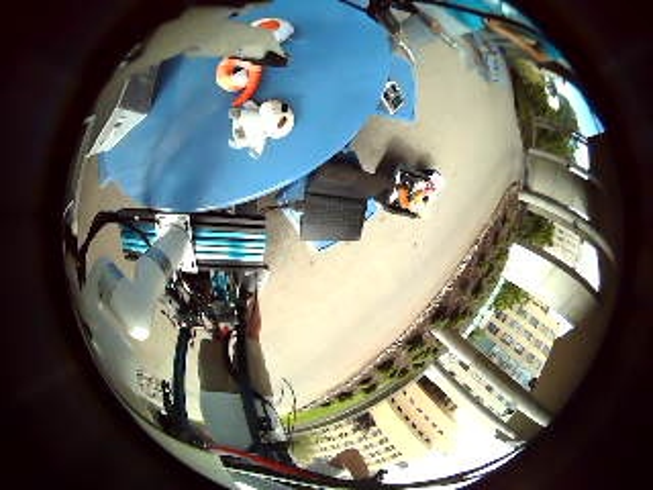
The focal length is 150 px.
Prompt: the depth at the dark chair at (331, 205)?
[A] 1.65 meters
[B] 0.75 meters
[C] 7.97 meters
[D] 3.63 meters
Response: [B]

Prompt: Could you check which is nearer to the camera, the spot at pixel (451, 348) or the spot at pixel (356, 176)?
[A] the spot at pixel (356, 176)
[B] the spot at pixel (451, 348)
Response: [A]

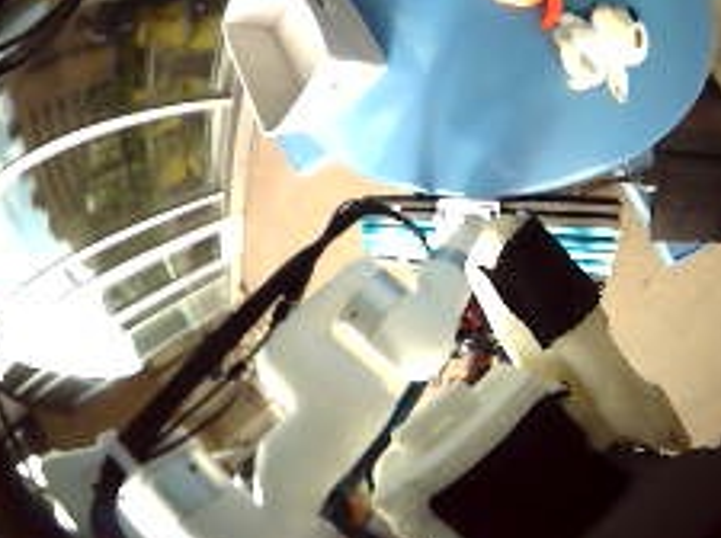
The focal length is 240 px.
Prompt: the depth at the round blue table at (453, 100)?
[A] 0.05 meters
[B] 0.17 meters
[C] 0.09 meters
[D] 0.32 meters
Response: [D]

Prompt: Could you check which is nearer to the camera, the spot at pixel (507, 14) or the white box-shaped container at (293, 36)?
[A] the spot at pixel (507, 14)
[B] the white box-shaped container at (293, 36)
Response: [A]

